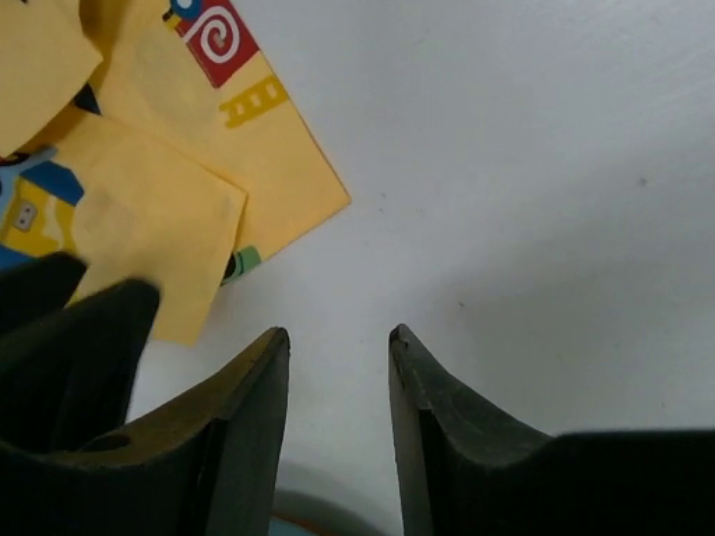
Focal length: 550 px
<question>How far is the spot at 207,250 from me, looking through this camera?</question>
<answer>The distance from the camera to the spot at 207,250 is 11.4 in.</answer>
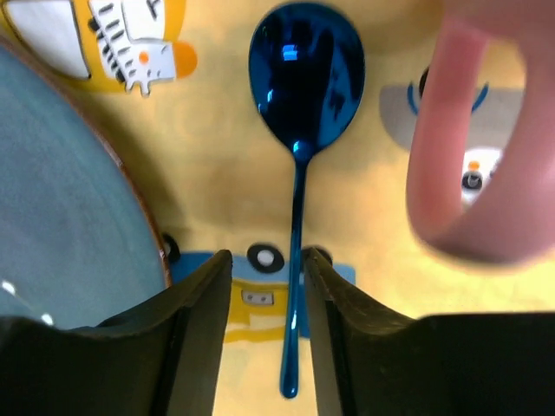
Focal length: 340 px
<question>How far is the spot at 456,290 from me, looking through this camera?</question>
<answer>The distance from the camera to the spot at 456,290 is 6.0 in.</answer>
